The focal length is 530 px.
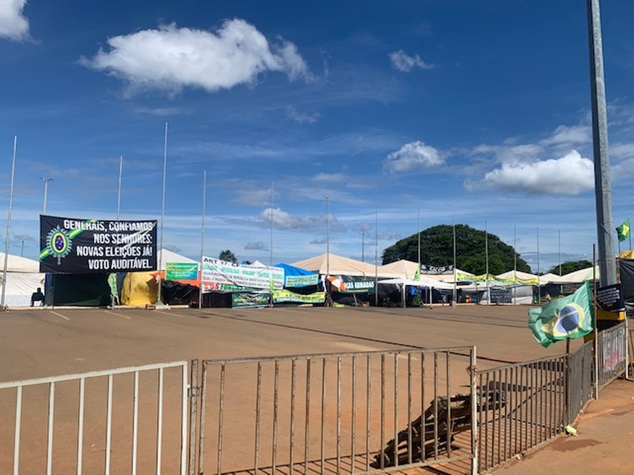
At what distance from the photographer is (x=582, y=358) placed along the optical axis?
766 cm

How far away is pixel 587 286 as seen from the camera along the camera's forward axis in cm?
812

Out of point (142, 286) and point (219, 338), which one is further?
point (142, 286)

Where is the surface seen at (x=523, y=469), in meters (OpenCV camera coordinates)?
(2.13, 2.40, 5.50)

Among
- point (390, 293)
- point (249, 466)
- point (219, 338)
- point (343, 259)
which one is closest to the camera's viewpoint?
point (249, 466)

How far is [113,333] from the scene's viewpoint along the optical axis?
17766 mm

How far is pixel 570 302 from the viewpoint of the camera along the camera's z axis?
305 inches

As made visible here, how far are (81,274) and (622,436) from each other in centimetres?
3188

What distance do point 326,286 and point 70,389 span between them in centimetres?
3282

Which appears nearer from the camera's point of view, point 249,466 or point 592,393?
point 249,466

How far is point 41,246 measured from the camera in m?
30.2

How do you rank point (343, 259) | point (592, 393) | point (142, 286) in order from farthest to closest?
1. point (343, 259)
2. point (142, 286)
3. point (592, 393)

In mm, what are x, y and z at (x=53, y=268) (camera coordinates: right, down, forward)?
(-15061, 1784, 30406)

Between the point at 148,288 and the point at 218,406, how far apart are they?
29.2 meters

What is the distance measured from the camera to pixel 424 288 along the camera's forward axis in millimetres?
51656

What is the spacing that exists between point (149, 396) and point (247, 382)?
184 cm

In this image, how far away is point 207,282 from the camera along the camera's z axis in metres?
34.3

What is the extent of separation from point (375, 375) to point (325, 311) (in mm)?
22729

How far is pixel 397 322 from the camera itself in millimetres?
25531

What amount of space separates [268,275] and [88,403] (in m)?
29.8

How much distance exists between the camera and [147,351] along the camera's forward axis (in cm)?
1332

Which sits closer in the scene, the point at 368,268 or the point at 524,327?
the point at 524,327

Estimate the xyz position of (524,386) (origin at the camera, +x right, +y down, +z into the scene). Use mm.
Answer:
(3974, 2861, 10219)
